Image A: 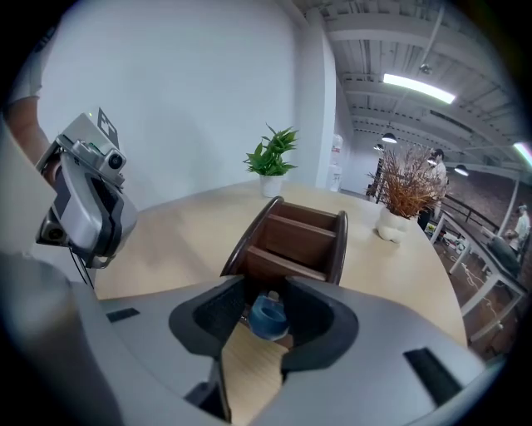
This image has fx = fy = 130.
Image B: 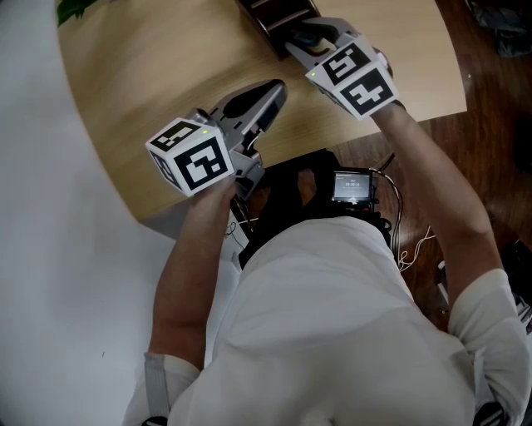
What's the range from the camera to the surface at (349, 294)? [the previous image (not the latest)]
That's 0.061 m.

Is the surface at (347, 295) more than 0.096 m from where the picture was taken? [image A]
no

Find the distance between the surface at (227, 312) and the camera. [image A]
Somewhere near 0.072 m.

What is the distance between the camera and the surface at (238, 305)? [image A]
Its depth is about 0.085 m.

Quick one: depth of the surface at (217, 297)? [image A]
The surface at (217, 297) sits about 0.066 m away.

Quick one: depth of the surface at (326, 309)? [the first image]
Roughly 0.055 m.

